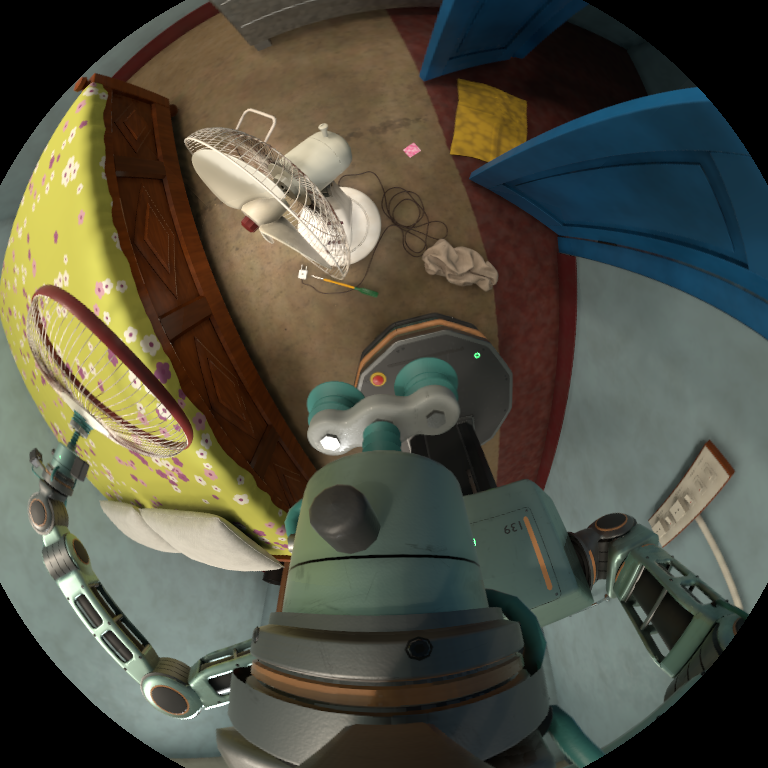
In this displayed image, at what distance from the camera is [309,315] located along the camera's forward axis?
924mm

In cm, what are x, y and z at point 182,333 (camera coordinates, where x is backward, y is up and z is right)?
(-58.1, 14.5, -57.7)

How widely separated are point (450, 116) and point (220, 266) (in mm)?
1008

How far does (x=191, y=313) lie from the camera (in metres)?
0.620

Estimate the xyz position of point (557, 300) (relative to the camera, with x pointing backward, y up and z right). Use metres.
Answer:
(-0.890, 0.352, 0.731)

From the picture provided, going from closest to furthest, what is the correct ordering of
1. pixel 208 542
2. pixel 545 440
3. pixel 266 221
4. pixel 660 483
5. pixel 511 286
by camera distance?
pixel 266 221 → pixel 660 483 → pixel 208 542 → pixel 511 286 → pixel 545 440

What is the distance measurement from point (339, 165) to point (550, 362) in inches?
44.98

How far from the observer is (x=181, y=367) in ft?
1.835

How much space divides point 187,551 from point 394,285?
1364mm

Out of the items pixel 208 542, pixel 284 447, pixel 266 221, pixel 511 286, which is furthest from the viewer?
pixel 284 447

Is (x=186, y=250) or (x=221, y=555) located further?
(x=221, y=555)

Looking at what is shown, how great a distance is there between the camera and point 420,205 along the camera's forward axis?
2.374ft

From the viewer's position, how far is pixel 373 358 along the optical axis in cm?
77.0

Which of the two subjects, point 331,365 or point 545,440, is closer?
point 331,365

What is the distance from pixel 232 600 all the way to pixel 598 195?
352.6 centimetres

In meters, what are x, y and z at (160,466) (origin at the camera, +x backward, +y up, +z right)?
(-0.621, -0.279, -0.756)

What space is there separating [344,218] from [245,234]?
394 millimetres

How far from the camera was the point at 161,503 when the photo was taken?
771mm

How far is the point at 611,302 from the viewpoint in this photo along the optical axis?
0.582 m

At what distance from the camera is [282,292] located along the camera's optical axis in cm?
87.1

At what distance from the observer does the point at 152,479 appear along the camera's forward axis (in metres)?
0.672

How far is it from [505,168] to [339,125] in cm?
56.3

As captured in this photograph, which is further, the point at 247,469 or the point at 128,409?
the point at 247,469
